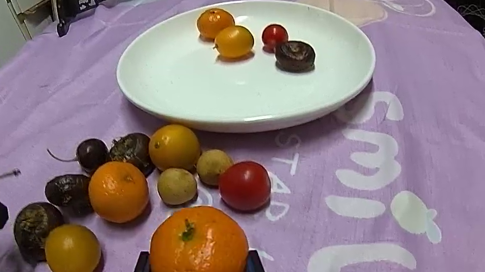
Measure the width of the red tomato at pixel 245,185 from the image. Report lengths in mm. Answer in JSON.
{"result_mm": 33}
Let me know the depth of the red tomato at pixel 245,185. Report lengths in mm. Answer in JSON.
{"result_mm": 185}
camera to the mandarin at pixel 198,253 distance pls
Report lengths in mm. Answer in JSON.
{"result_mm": 103}
